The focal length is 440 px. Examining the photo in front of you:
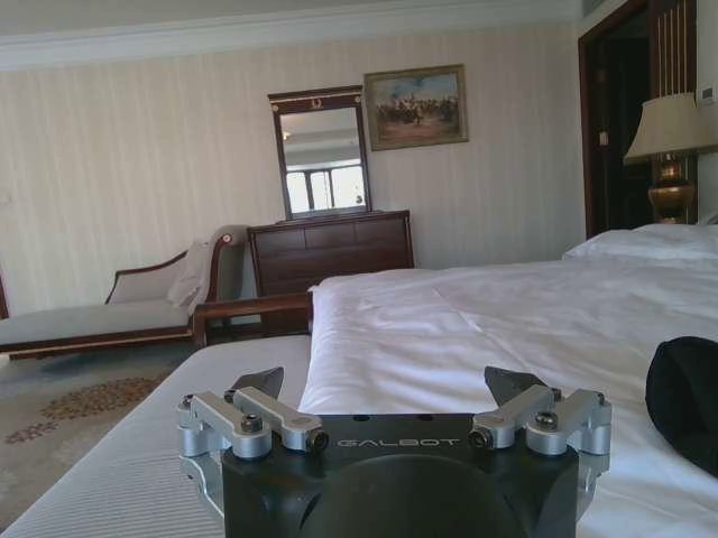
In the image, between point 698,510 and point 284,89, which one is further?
point 284,89

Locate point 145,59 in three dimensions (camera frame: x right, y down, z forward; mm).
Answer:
(-1689, -1680, 3416)

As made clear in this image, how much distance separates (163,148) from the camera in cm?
350.1

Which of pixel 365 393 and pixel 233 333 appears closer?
pixel 365 393

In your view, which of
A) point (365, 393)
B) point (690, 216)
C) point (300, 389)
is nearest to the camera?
point (365, 393)

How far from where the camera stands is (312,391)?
657mm

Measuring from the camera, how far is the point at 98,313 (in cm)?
305.2

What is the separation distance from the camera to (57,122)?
343.7 cm

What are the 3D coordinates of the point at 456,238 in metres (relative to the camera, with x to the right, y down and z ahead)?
(0.784, -0.309, 3.697)

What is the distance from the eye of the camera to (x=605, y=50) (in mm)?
3421

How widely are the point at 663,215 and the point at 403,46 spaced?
2266mm

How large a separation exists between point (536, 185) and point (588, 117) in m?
0.65

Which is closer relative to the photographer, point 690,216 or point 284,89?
point 690,216

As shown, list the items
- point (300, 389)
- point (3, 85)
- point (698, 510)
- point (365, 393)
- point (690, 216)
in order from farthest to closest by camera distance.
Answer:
point (3, 85)
point (690, 216)
point (300, 389)
point (365, 393)
point (698, 510)

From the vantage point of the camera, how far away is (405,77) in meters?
3.51

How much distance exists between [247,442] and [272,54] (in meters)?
3.83

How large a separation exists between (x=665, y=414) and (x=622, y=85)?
3.84m

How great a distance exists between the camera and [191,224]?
357.8cm

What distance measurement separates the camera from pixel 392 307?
3.608 feet

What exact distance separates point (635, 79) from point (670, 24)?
2.854ft

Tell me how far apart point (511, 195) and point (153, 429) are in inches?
132.67

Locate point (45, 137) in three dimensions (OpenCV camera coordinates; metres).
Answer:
(-2.490, -1.086, 3.444)

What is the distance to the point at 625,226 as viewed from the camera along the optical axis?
3.55m
